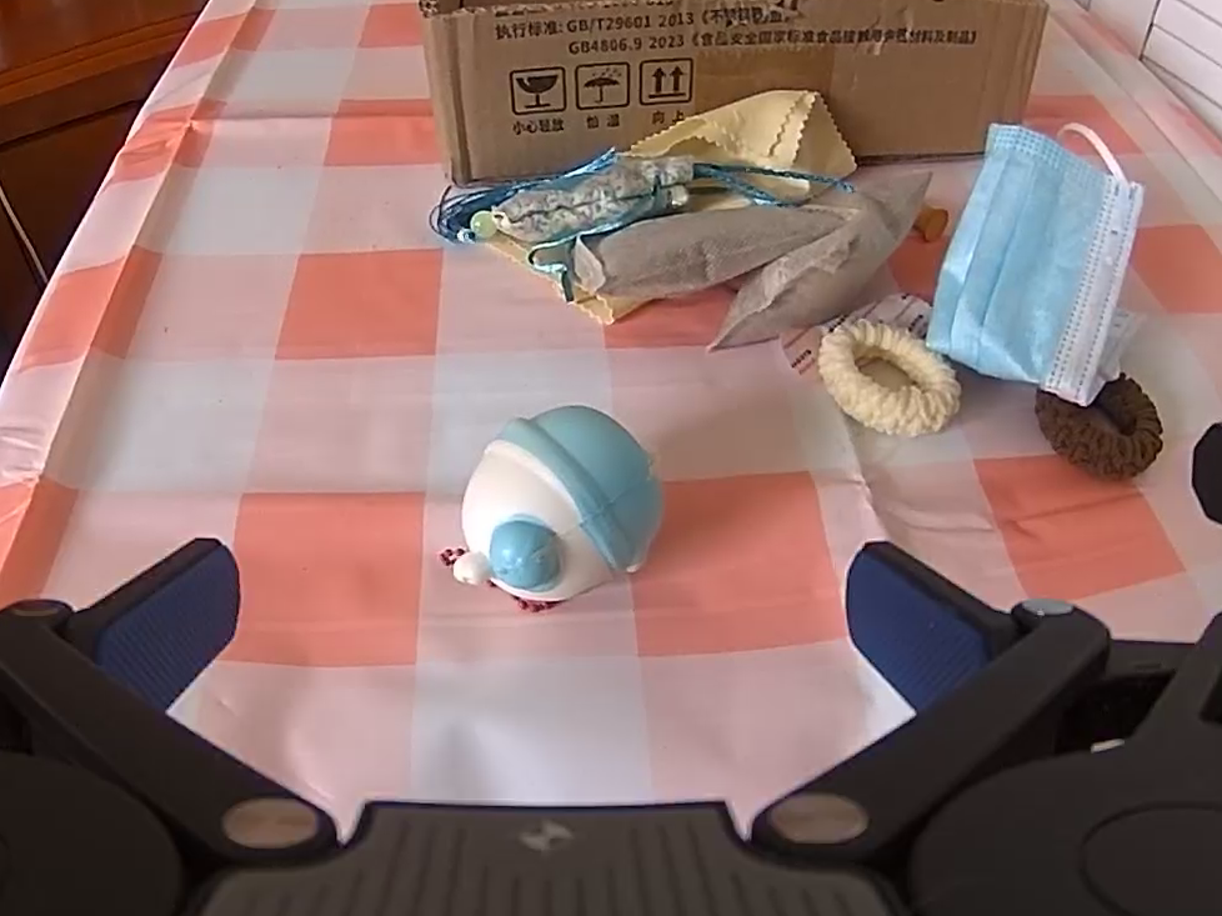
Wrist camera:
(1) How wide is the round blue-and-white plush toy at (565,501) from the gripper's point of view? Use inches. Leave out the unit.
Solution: 1.8
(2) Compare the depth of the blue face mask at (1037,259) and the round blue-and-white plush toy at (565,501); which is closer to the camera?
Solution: round blue-and-white plush toy
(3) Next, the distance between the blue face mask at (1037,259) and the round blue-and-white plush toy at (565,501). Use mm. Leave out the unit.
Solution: 176
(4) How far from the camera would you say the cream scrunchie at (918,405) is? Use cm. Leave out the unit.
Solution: 26.5
